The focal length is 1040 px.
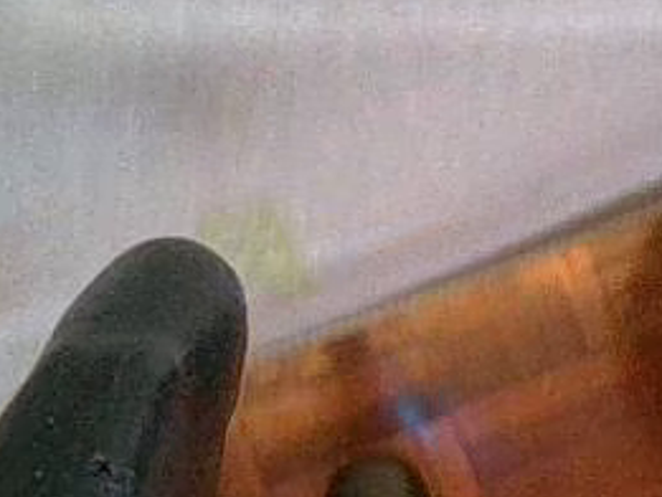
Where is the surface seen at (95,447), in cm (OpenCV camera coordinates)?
(-1.6, 1.3, 6.9)

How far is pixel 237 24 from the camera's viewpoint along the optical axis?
0.423ft

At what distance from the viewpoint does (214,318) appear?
0.092 metres

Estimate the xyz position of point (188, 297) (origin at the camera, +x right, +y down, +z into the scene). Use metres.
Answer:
(-0.012, 0.004, 0.091)

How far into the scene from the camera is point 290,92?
149mm

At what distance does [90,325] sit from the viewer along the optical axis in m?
0.083

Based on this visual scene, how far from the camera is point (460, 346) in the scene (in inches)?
25.40

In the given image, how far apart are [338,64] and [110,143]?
0.110ft

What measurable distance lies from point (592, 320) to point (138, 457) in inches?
23.80

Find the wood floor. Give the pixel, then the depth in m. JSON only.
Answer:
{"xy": [579, 434], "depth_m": 0.641}

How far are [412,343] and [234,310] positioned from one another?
551 millimetres

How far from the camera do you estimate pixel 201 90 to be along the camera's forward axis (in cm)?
13.9

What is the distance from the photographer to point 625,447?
640 millimetres

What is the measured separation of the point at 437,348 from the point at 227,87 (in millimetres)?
517

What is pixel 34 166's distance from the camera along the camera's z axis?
0.139 metres
